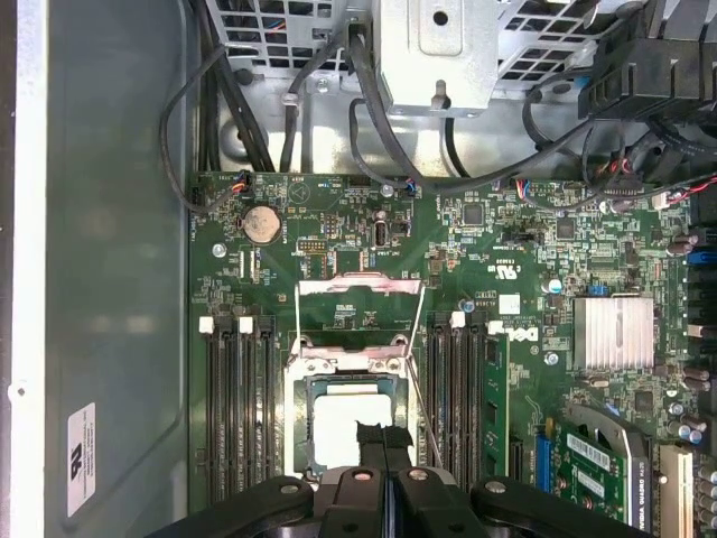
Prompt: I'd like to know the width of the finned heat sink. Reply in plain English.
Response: To grasp the finned heat sink, the gripper must open about 0.048 m.

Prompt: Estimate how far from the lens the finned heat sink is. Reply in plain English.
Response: The camera's distance to the finned heat sink comes out to 0.264 m.

